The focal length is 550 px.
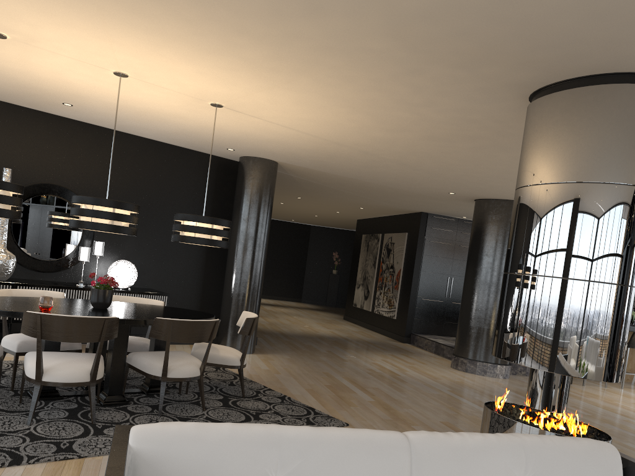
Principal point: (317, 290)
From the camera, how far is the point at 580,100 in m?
3.38

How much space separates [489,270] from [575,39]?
5783 millimetres

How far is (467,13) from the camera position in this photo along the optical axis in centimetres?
279

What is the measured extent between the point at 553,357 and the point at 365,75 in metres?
2.28

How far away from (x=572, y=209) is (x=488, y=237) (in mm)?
5227

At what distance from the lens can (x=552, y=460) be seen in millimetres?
2122

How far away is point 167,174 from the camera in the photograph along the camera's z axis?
7.40 m

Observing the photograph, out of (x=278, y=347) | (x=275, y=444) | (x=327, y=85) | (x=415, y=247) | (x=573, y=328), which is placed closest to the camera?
(x=275, y=444)

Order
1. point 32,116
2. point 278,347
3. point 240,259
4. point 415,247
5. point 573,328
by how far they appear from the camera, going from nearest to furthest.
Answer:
point 573,328 → point 32,116 → point 240,259 → point 278,347 → point 415,247

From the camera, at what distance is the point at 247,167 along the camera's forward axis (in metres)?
7.54

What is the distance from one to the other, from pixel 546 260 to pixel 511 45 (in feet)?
4.27

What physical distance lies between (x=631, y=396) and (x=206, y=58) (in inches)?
308

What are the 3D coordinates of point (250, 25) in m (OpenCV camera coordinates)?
(-0.40, -1.58, 3.27)

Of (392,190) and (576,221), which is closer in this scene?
(576,221)

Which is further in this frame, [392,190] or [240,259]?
[392,190]

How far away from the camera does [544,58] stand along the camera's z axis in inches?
126

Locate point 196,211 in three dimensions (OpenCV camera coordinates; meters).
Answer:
(-1.70, -1.11, 7.72)

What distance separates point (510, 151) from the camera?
17.8ft

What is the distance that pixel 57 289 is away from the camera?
6.13m

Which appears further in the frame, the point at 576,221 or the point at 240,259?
the point at 240,259

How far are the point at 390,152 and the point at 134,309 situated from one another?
3263 millimetres

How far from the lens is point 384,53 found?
11.2ft

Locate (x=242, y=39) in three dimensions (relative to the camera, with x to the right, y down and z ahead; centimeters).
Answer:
(-48, -160, 350)
